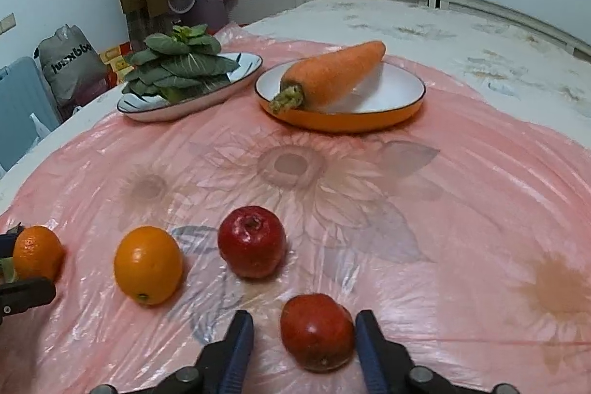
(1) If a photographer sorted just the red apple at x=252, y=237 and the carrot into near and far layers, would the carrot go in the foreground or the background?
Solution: the background
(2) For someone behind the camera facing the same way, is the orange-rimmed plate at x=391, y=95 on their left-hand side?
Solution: no
